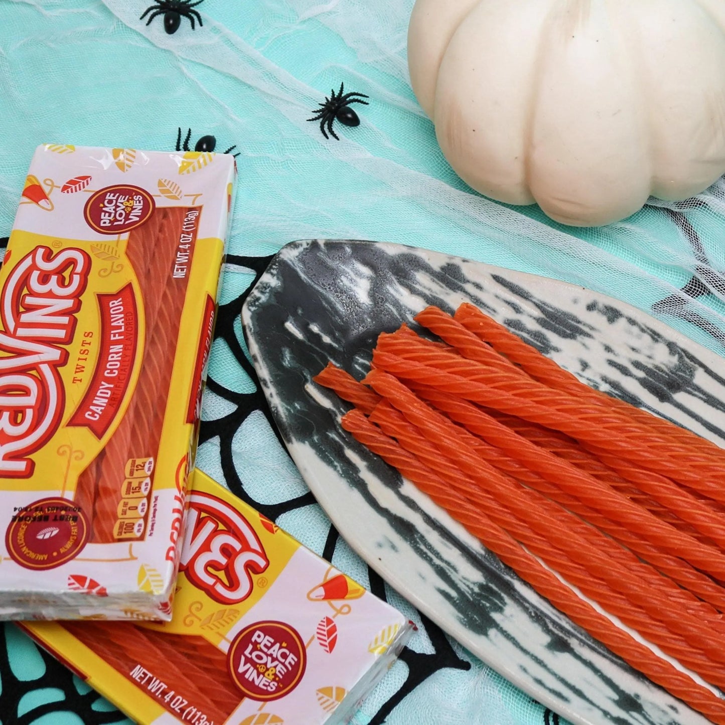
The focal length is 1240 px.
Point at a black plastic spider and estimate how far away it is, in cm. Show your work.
Location: (338, 111)
Endpoints: (319, 125), (364, 94)
Size in the image = √((364 − 319)² + (125 − 94)²) = 55 px
Physical size ≈ 2.7 cm
Depth = focal length × physical size ÷ size in the image = 1240 × 2.7 ÷ 55 = 60.9 cm
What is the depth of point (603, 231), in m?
0.588
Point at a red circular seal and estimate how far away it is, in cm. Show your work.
Location: (46, 534)
Endpoints: (7, 550), (86, 518)
Size in the image = √((86 − 7)² + (550 − 518)²) = 85 px
Physical size ≈ 3.3 cm
Depth = focal length × physical size ÷ size in the image = 1240 × 3.3 ÷ 85 = 48.1 cm
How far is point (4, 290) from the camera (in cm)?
53.5
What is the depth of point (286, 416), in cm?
52.5
